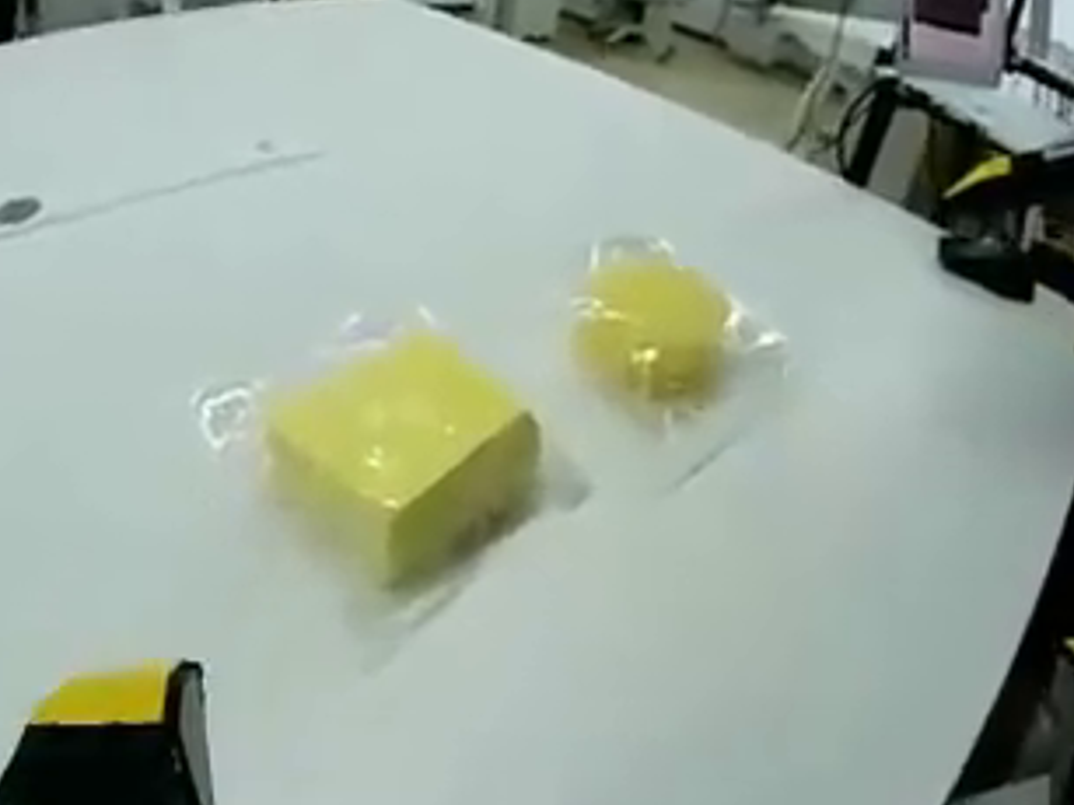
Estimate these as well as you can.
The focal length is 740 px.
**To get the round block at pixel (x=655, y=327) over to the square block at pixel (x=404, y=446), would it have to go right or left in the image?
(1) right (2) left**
2

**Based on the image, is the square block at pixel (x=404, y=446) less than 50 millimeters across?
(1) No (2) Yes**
1

